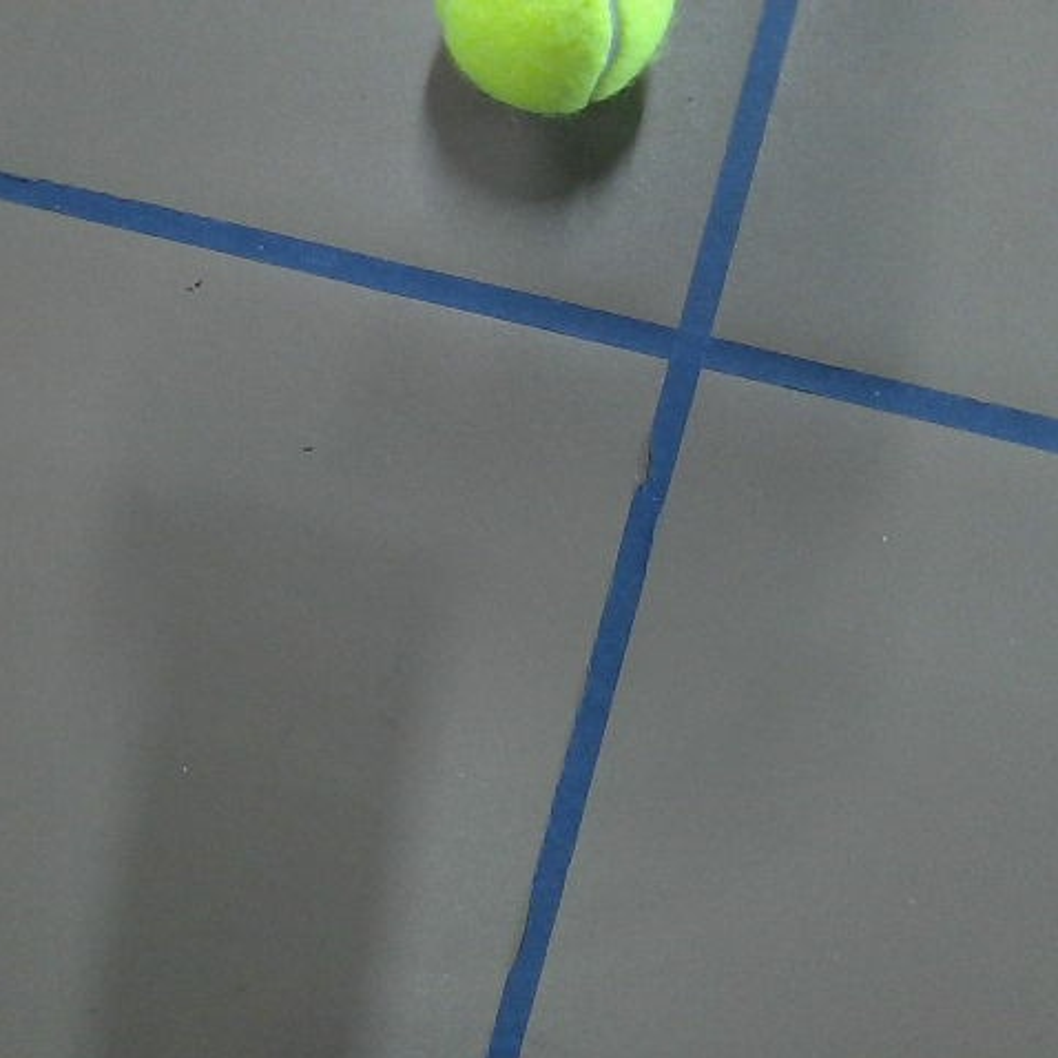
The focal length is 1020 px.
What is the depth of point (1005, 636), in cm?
31.5
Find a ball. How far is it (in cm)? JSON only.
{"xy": [547, 56], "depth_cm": 27.6}
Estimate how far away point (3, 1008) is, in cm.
34.0
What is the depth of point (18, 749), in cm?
33.9
